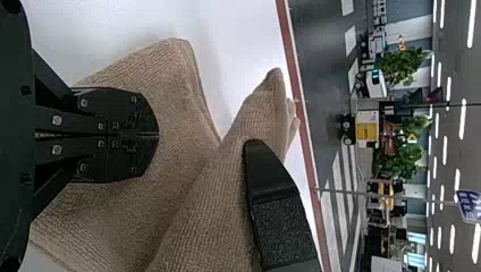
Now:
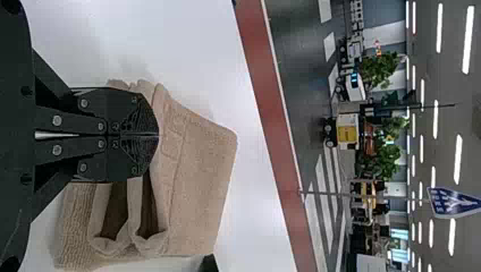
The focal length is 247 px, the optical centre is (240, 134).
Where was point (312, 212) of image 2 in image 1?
[327, 211]
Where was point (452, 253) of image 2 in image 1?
[475, 260]
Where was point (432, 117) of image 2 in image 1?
[459, 116]
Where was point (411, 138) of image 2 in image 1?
[433, 139]
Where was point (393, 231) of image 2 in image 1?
[410, 235]
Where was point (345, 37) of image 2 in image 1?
[366, 32]
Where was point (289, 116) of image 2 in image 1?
[307, 110]
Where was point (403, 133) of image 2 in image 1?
[425, 133]
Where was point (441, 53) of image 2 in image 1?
[472, 49]
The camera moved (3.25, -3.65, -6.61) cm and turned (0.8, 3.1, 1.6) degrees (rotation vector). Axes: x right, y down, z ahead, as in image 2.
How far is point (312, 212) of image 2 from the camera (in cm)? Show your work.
Match in image 1: (327, 211)
Lens distortion: small
Without the rotation = (327, 211) rotated by (-0.8, -3.1, -1.6) degrees = (315, 211)
Disparity in x = 315 - 312 = 3 px, too small to triangulate
Estimated depth ≈ 426.2 cm
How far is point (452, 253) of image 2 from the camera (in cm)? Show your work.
Match in image 1: (475, 260)
Lens distortion: small
Without the rotation = (475, 260) rotated by (-0.8, -3.1, -1.6) degrees = (455, 252)
Disparity in x = 455 - 452 = 3 px, too small to triangulate
Estimated depth ≈ 589.0 cm
